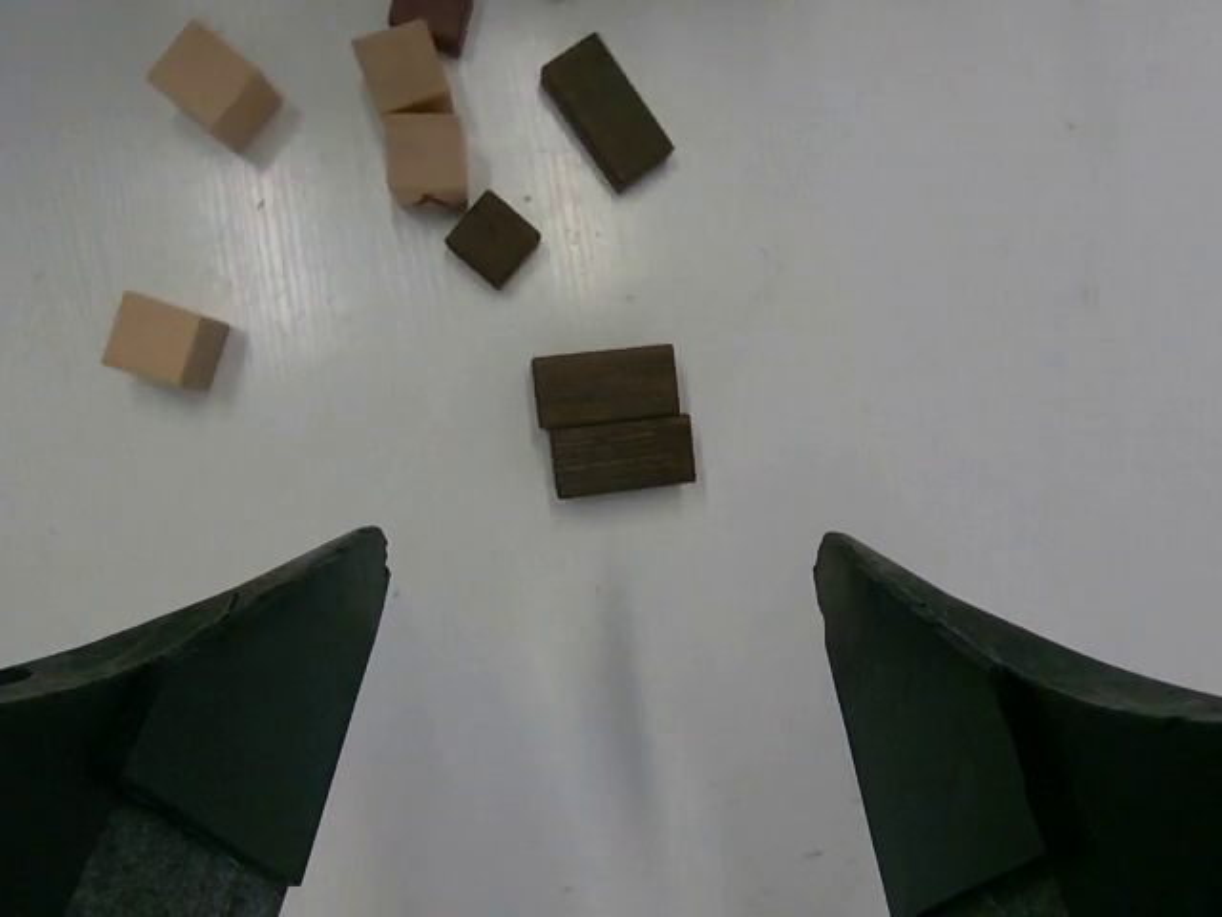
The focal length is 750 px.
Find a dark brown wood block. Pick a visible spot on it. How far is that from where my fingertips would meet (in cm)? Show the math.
Where the fingertips would meet: at (599, 548), depth ≈ 14.9 cm
Dark brown wood block: at (608, 115), depth ≈ 31.8 cm
Ahead = object depth − fingertip depth = 31.8 − 14.9 = 16.9 cm
Right of the fingertips ≈ -0.2 cm
Down from the fingertips ≈ -16.3 cm
Straight-line distance = √(ahead² + right² + down²) = √(16.9² + (-0.2)² + (-16.3)²) = 23.5 cm
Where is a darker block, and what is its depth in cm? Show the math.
Position in the image: (604, 386)
Edge pixels: (535, 394), (677, 379)
Span in the image = √((677 − 535)² + (394 − 379)²) = 143 px
Actual span ≈ 6.0 cm
Distance = focal length × actual span ÷ span in the image = 750 × 6.0 ÷ 143 = 31.5 cm
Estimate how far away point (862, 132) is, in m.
0.348
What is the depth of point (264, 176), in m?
0.314
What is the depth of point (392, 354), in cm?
32.6
